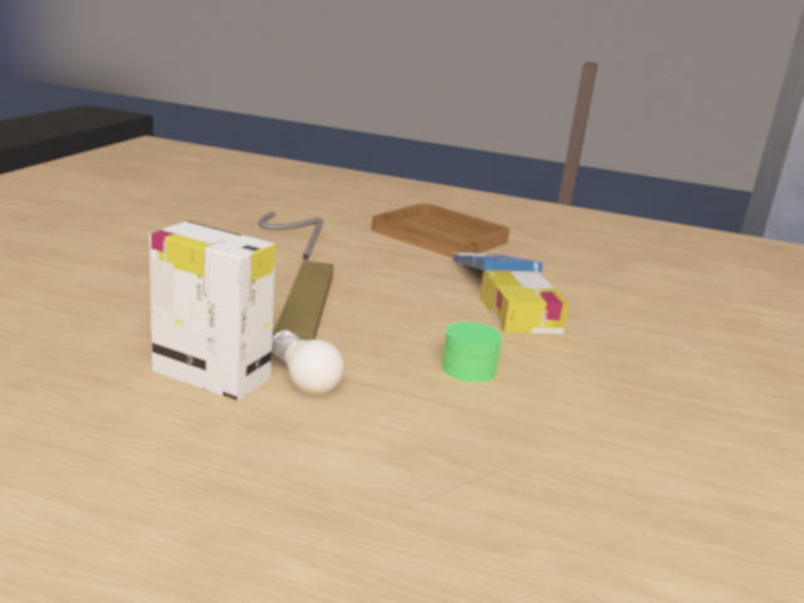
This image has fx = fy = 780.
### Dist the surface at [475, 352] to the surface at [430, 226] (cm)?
31.4

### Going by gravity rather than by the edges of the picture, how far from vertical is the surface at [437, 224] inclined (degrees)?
88

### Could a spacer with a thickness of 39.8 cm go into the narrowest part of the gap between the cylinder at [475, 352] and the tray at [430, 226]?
no

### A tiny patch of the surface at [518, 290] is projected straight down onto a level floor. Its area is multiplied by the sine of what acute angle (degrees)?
90

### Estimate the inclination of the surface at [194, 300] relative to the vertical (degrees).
0

